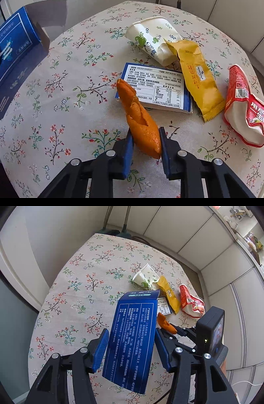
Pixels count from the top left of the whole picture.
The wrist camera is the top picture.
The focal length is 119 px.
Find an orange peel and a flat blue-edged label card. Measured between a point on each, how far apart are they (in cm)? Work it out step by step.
Orange peel: at (141, 121), depth ~ 10.9 cm
Flat blue-edged label card: at (158, 88), depth ~ 15.1 cm
Difference in the image plane ~ 4.1 cm
Depth difference = 15.1 - 10.9 = 4.2 cm
Straight-line distance = sqrt(difference in the image plane**2 + depth difference**2) = sqrt(4.1**2 + 4.2**2) = 5.9 cm
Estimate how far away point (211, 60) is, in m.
0.201
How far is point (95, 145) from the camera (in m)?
0.135
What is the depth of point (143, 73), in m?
0.158
